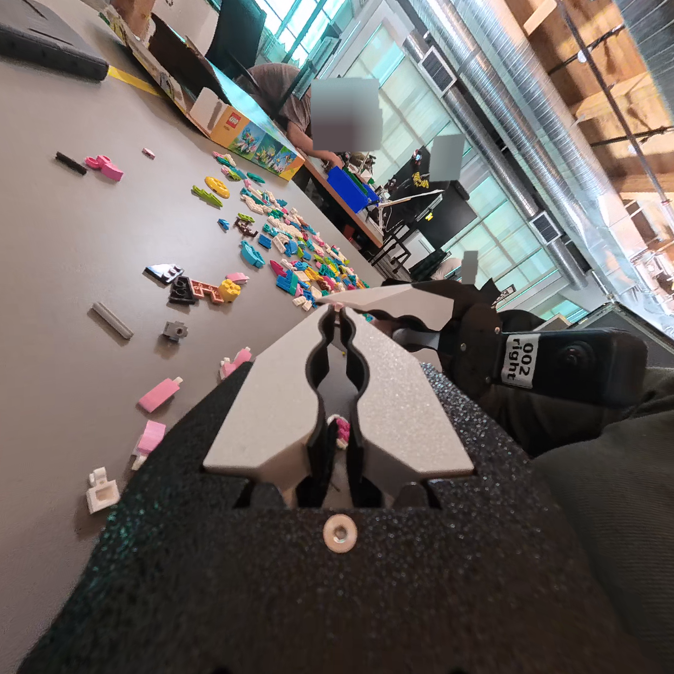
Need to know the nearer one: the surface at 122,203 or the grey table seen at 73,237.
The grey table seen at 73,237.
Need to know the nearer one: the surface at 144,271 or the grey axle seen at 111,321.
The grey axle seen at 111,321.
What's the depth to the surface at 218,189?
Roughly 34.3 centimeters.
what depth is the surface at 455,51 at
Roughly 404.9 centimeters.
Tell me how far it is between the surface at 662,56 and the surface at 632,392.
Roughly 315.0 centimeters.
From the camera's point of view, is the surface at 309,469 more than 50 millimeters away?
Yes.
